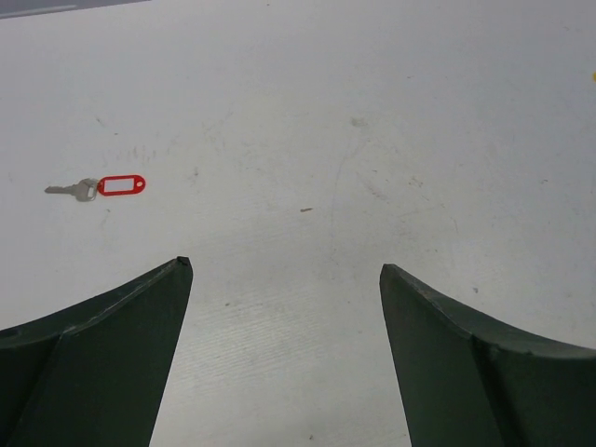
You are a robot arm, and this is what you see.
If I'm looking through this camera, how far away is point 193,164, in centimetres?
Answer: 39.6 cm
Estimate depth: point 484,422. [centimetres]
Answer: 6.7 cm
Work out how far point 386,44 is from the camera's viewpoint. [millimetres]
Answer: 479 mm
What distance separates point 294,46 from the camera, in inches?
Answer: 18.5 in
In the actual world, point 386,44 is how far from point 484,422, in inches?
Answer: 19.8 in
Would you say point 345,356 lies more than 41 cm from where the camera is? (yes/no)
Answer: no
